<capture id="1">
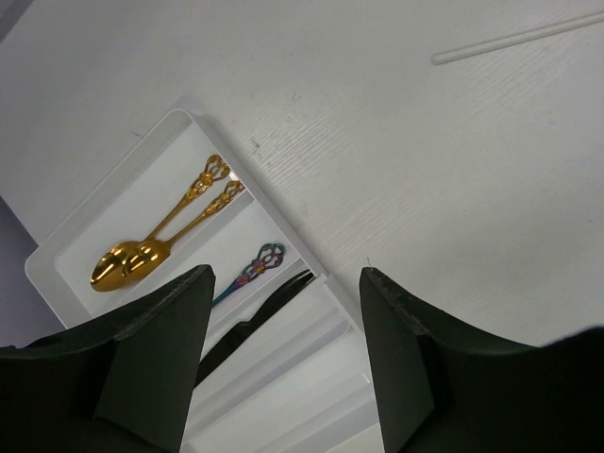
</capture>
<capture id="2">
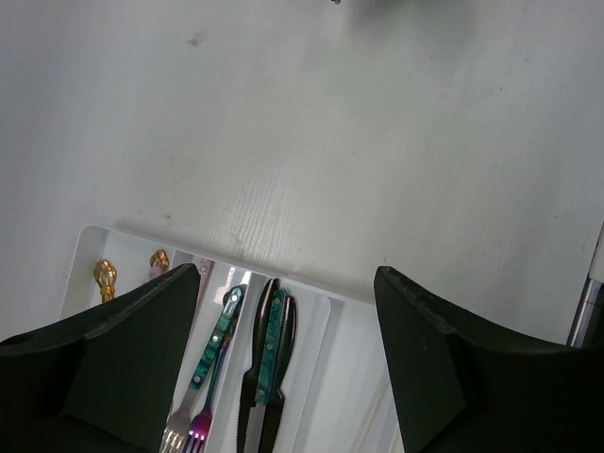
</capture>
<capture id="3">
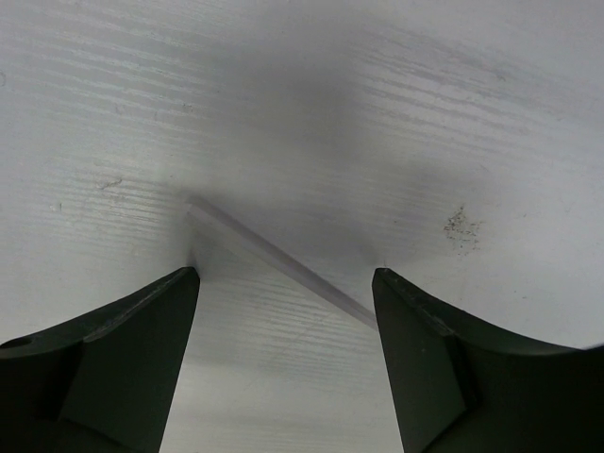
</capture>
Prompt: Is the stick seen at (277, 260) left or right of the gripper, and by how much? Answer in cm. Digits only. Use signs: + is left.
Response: 0.3

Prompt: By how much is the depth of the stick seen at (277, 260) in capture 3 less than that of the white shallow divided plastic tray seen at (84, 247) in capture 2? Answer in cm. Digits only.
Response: 24.3

